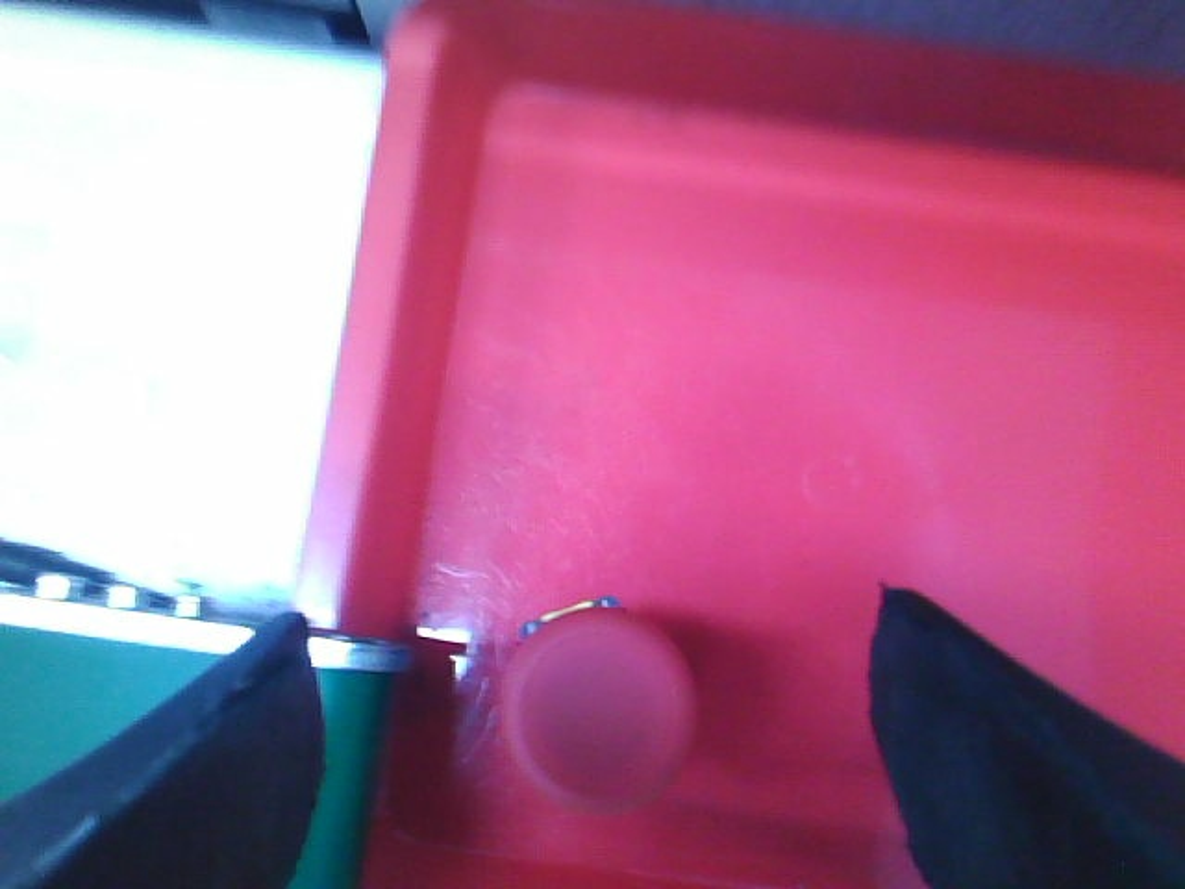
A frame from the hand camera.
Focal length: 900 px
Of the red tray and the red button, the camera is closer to the red button.
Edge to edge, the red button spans 4 cm.
